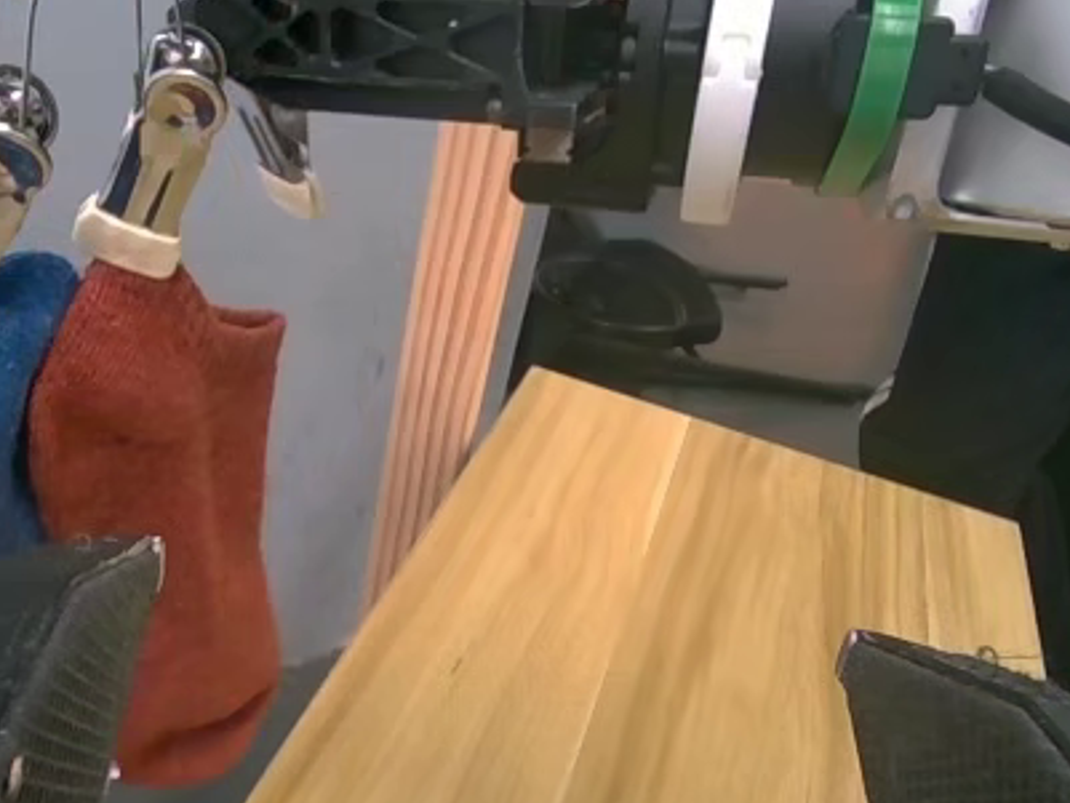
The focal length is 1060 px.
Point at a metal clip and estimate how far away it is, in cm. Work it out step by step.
Pixel: (126, 225)
Opposite edges: (120, 266), (196, 36)
Size in the image = √((196 - 120)² + (266 - 36)²) = 242 px
True size ≈ 4.1 cm
Distance from the camera = focal length · true size / size in the image = 1060 · 4.1 / 242 = 18.0 cm
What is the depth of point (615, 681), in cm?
41.0
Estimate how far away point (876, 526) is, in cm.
54.1
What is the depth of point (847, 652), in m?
0.109
